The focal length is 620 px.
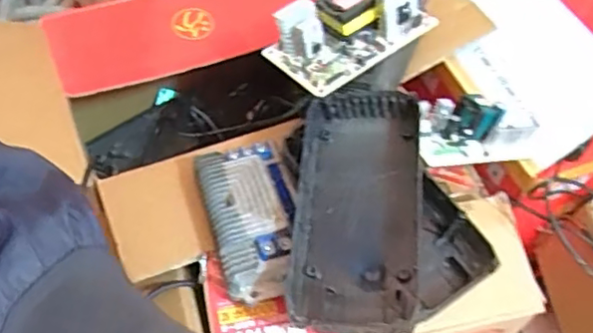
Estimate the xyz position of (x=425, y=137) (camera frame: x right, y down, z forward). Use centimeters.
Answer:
(13.5, -3.2, 66.5)

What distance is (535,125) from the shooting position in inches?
27.66

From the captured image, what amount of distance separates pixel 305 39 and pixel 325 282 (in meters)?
0.269

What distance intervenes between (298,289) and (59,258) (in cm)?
27.0

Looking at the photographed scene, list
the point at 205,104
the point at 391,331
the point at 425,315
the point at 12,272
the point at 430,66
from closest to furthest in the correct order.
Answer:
the point at 12,272, the point at 391,331, the point at 425,315, the point at 430,66, the point at 205,104

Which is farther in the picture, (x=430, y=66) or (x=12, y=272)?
(x=430, y=66)

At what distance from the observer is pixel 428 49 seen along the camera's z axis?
795mm

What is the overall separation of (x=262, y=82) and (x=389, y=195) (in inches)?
15.63

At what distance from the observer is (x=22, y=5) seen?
45.60 inches

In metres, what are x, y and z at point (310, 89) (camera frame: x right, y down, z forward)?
(0.014, -0.081, 0.652)

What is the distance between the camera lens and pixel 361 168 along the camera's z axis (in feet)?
1.864

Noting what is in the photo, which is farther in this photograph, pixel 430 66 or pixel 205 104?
pixel 205 104

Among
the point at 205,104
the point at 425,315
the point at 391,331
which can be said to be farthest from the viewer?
the point at 205,104

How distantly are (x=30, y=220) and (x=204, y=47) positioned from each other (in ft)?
1.787

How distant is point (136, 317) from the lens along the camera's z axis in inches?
11.54

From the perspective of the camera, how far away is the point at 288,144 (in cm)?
62.1

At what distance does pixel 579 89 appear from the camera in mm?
696

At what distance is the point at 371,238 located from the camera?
0.541 m

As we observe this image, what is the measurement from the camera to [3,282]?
0.935 ft

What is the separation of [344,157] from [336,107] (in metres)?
0.053

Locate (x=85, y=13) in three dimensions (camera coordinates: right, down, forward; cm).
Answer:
(-27.3, -19.8, 79.0)

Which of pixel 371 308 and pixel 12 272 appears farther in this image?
pixel 371 308

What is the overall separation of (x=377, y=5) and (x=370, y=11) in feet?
0.041
